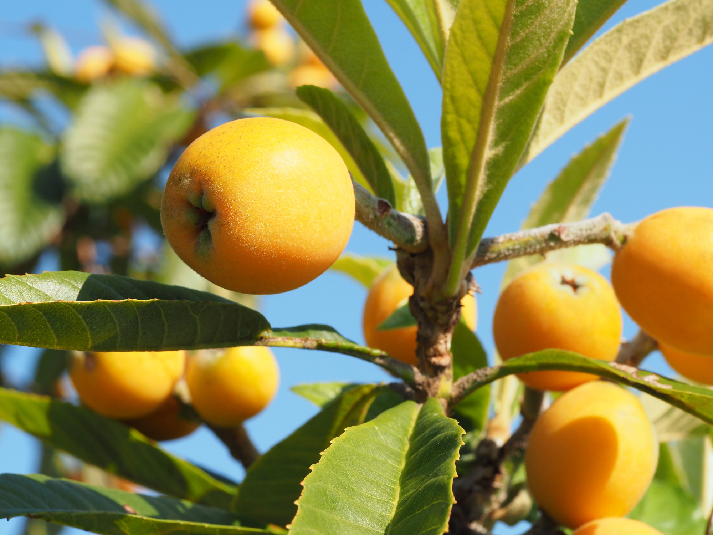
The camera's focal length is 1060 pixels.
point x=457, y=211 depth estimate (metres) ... 0.26
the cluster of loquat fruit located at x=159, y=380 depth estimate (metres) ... 0.35
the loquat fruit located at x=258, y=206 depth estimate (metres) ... 0.23
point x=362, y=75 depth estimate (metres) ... 0.27
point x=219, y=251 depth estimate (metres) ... 0.23
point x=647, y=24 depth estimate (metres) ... 0.30
